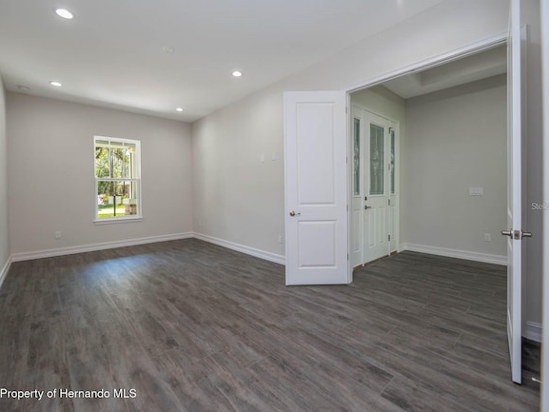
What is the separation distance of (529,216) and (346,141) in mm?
1773

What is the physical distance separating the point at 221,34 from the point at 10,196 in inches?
175

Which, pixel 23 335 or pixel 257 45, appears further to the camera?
pixel 257 45

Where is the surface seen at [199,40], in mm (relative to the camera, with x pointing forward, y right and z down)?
(2933, -859, -1881)

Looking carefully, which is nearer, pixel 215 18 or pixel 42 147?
pixel 215 18

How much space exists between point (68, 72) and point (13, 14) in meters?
1.29

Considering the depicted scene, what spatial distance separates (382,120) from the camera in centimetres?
448

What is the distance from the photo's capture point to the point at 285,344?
200 cm

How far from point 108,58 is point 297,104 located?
2.48m

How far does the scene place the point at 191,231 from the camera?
259 inches

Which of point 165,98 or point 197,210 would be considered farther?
point 197,210

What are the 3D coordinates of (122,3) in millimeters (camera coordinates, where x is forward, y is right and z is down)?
(2312, -1384, -1837)

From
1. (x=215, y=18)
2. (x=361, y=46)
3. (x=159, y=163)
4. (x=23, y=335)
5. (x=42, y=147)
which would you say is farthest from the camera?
(x=159, y=163)

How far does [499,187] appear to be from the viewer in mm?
4095

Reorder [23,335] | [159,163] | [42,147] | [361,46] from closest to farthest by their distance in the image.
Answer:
[23,335] < [361,46] < [42,147] < [159,163]

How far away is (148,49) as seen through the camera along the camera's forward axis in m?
3.09

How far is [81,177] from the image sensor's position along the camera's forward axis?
4.93 m

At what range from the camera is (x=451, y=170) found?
457 centimetres

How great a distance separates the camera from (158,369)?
5.59ft

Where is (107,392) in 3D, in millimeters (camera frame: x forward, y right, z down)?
(1502, -985, 1101)

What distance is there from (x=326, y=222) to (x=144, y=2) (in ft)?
9.48

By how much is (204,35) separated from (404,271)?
13.0ft

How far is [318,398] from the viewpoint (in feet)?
4.87
